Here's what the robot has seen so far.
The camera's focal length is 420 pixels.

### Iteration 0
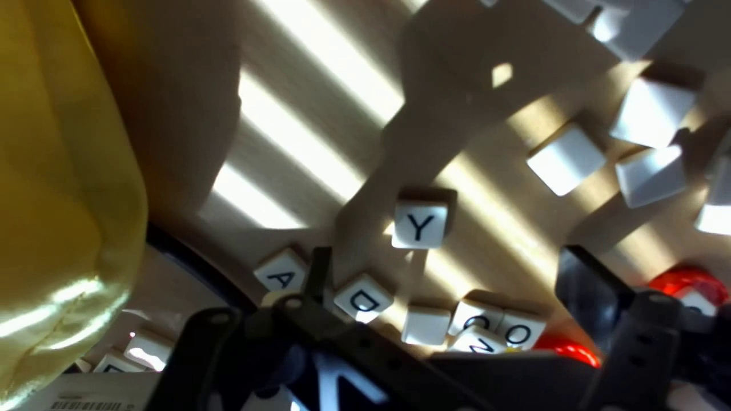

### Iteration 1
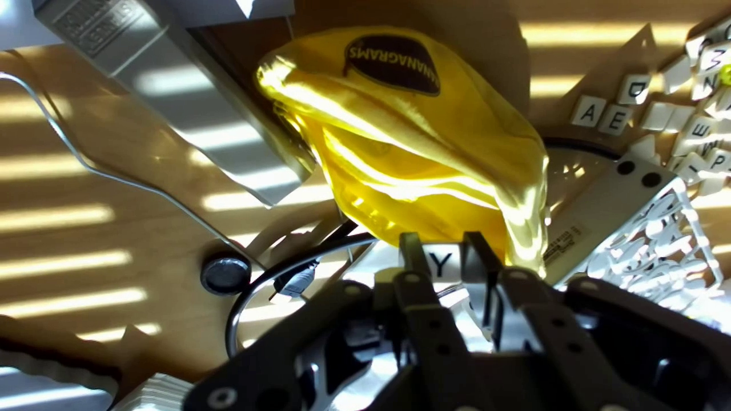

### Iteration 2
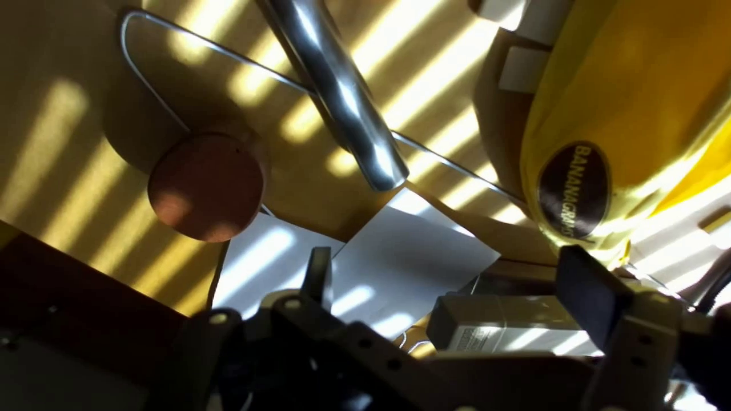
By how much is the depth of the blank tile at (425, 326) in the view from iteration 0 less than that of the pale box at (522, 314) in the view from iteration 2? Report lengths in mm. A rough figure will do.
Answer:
52
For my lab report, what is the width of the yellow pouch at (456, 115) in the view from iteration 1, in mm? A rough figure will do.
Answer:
107
